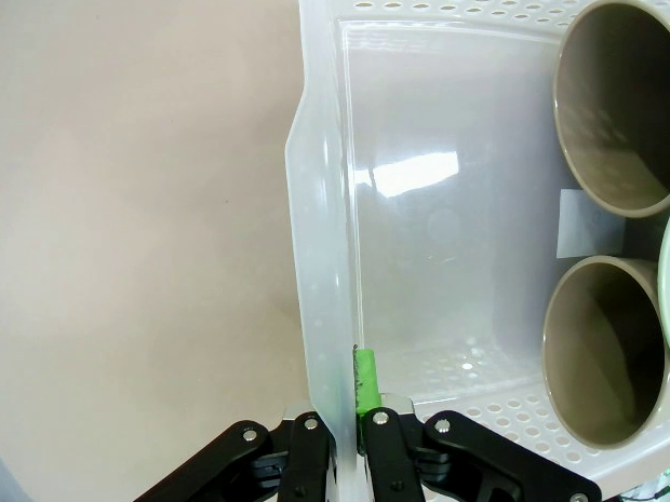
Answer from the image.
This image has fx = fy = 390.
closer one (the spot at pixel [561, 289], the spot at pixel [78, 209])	the spot at pixel [561, 289]
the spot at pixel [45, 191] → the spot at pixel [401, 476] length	9.9 inches
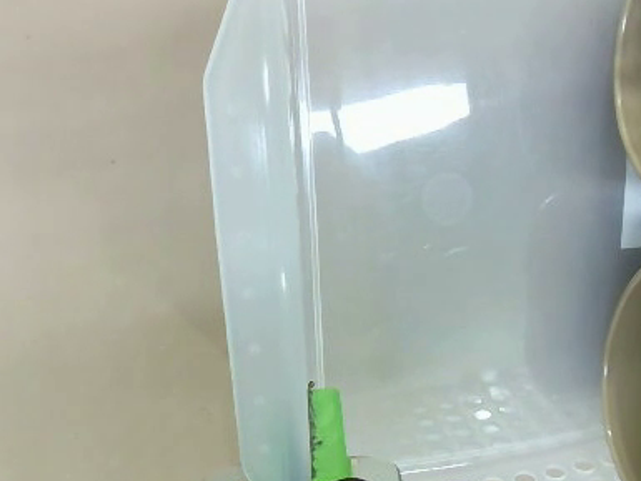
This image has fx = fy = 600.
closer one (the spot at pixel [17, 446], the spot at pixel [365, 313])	the spot at pixel [365, 313]
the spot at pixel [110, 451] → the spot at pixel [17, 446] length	1.7 inches
